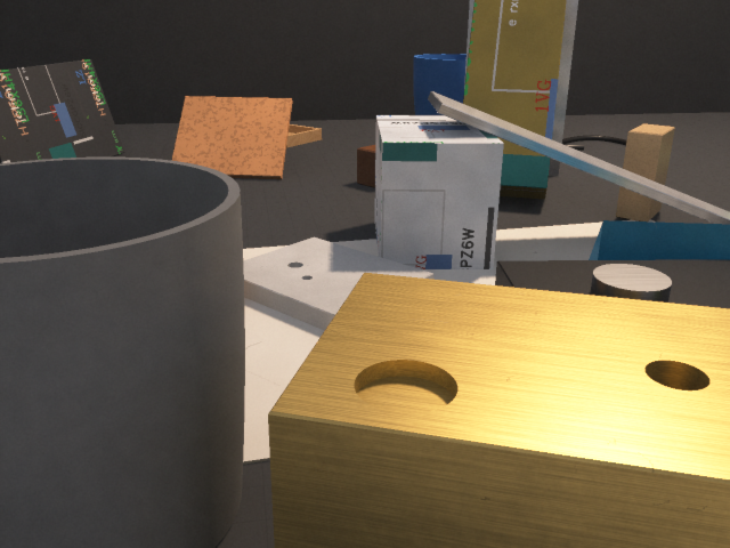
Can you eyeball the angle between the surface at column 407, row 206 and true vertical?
0°
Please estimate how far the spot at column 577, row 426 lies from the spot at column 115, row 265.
3.7 inches
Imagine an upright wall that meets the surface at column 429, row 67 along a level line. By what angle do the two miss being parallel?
1°
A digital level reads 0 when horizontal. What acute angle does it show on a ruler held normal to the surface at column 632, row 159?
0°
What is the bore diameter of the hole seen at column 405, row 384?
0.8 inches
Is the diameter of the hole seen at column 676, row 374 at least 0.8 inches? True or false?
false
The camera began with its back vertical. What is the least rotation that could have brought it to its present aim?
22°
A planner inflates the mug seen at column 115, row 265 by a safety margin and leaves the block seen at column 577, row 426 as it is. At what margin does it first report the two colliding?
1.1 inches
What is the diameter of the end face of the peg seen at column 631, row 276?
1.0 inches
